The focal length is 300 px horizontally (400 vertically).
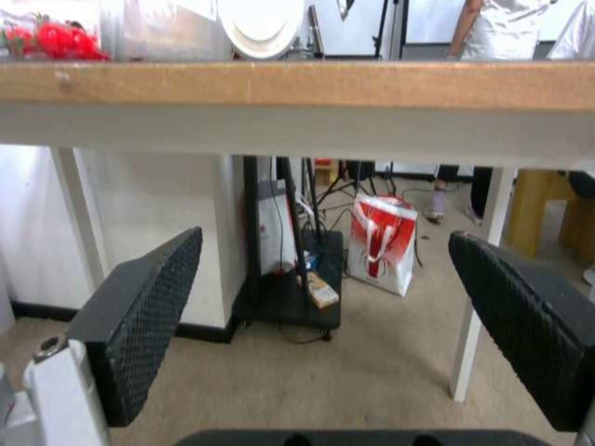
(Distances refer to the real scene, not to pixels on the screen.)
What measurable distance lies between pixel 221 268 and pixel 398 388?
64.9 centimetres

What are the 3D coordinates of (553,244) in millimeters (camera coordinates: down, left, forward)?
(84, -1503, 1768)

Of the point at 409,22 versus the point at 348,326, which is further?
the point at 409,22

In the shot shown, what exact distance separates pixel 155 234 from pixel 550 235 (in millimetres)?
2214

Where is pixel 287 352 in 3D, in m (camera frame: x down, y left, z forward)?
(0.341, 0.042, 1.074)

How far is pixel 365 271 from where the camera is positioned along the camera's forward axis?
4.541ft

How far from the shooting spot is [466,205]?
2.254 m

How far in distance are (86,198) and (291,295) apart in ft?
2.527

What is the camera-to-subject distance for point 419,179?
2854 mm

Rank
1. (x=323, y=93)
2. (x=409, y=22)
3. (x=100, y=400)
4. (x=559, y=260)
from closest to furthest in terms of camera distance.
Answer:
(x=100, y=400) → (x=323, y=93) → (x=559, y=260) → (x=409, y=22)

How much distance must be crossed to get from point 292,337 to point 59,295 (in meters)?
0.919

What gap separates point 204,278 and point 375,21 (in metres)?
2.181

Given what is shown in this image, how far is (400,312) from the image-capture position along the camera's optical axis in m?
1.259

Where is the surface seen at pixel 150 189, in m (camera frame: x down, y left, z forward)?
(-0.086, 0.483, 0.976)

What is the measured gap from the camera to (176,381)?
969 mm

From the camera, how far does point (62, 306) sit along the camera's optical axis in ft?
3.866

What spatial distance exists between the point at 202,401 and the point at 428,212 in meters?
1.760

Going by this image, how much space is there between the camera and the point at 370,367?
1.022 m

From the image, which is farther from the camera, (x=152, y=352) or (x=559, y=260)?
(x=559, y=260)

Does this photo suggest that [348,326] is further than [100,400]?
Yes

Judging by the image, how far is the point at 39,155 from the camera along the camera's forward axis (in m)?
1.001

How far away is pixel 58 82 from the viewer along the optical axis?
0.223 metres

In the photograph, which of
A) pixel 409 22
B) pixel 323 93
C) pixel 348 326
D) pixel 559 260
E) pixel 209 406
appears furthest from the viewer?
pixel 409 22
